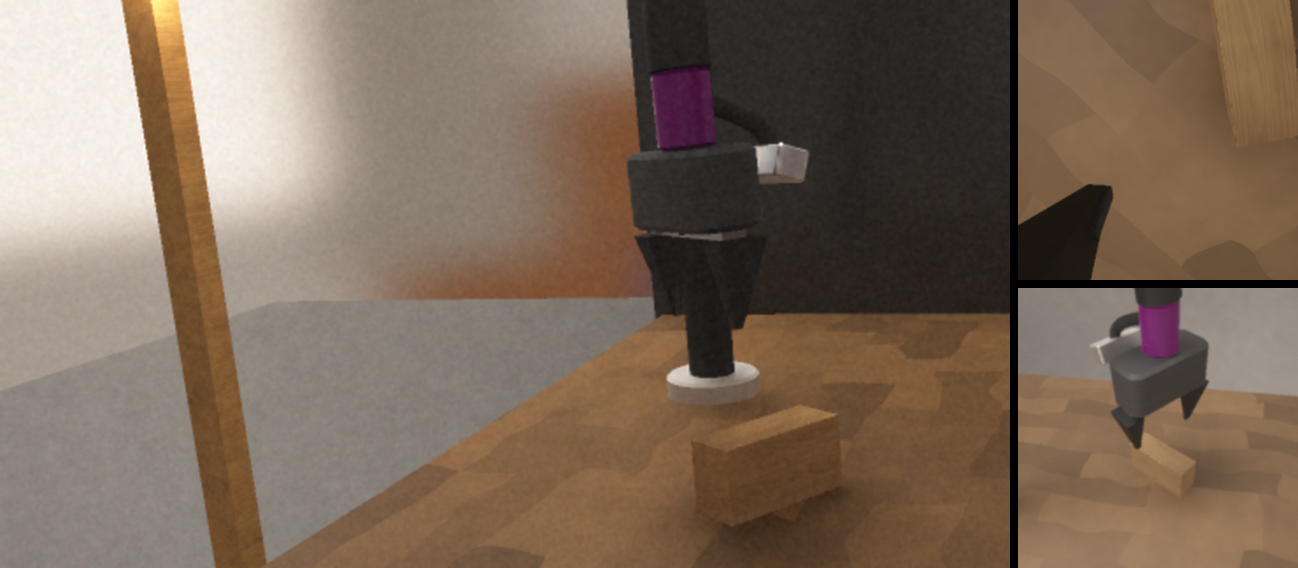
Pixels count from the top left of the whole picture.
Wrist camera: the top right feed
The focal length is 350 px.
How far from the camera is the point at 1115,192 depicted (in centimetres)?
27.6

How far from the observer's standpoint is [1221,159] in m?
0.255

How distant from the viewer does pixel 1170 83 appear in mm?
231

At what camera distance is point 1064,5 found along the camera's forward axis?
0.213 meters

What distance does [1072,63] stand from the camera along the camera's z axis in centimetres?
23.1
